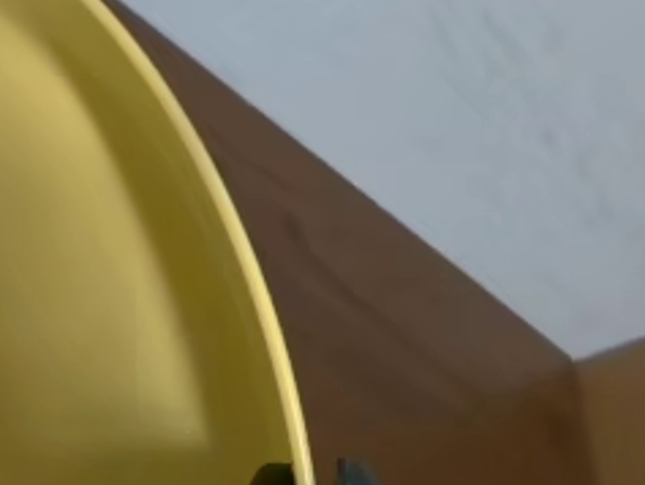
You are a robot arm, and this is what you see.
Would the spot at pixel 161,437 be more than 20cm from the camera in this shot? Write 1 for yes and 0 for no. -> 0
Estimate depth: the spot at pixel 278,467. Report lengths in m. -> Roughly 0.091m.
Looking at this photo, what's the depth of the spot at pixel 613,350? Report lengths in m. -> Roughly 0.782m.
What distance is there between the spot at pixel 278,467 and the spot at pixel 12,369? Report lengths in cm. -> Roughly 4.0cm.
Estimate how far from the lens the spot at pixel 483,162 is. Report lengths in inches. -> Roughly 22.8in.
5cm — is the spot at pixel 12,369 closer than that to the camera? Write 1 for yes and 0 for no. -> 0
